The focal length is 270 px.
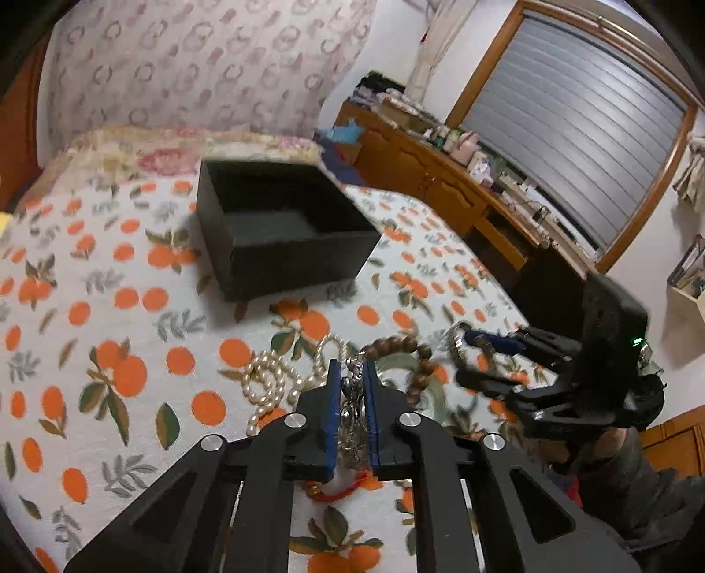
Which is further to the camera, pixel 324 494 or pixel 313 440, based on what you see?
pixel 324 494

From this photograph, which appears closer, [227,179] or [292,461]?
[292,461]

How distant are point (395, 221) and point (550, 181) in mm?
1600

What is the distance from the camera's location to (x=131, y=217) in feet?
0.617

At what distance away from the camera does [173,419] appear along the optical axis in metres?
0.118

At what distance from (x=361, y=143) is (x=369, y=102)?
16.30 inches

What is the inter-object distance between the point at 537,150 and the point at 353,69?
153.4cm

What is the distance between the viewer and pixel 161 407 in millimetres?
118

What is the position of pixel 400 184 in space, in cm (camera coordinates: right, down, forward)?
(30.8, -73.8, 160.5)

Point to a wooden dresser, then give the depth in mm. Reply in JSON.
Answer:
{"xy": [462, 189], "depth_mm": 1305}

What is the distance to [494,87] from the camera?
1309 millimetres

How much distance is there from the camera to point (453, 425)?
0.195 meters

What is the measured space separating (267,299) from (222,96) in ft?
6.540

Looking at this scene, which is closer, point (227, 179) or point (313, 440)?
point (313, 440)

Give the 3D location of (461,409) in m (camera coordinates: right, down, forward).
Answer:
(0.095, 0.095, 0.209)

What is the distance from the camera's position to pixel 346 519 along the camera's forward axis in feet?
0.392

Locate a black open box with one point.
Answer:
(282, 233)

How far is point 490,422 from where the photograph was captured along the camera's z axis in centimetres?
21.2

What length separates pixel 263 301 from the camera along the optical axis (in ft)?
0.654
